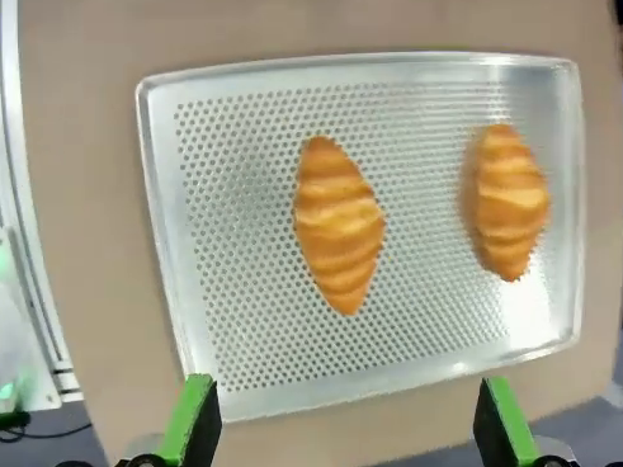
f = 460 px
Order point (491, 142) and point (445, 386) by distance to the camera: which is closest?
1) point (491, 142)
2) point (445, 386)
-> 1
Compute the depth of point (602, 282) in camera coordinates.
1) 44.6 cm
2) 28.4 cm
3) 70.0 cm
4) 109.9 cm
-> 1
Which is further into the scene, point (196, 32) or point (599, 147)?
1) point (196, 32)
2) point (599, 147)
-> 2
